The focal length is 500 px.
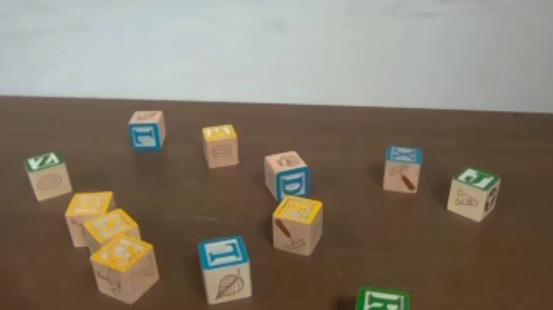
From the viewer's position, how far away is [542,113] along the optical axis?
59.7 centimetres

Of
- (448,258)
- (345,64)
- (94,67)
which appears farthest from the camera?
(94,67)

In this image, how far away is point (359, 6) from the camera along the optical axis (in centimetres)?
56.5

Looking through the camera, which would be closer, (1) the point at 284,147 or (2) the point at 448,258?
(2) the point at 448,258

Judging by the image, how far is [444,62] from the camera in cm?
58.4

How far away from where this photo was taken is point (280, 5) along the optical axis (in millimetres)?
575

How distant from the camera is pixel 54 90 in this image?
66.3 cm

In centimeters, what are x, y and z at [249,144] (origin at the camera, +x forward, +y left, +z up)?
(53.7, 2.8, 1.1)

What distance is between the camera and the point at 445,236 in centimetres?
39.3

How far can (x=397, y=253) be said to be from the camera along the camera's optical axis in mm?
375

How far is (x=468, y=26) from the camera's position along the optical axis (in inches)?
22.09

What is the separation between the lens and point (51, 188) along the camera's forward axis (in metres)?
0.453

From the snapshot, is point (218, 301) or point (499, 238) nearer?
point (218, 301)

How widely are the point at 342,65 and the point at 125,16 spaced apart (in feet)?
0.867

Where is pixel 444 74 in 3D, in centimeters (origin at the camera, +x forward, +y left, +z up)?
(59.1, -19.9, 9.5)

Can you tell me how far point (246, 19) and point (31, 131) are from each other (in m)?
0.277

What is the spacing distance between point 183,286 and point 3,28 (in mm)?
462

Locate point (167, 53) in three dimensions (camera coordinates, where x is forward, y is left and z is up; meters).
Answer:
(0.620, 0.132, 0.125)

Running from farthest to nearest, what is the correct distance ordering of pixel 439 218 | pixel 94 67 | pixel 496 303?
pixel 94 67 > pixel 439 218 > pixel 496 303

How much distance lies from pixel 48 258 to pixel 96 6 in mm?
340

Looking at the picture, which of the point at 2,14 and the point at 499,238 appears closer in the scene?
the point at 499,238

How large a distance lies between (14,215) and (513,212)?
42.6 cm

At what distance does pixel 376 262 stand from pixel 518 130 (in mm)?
294
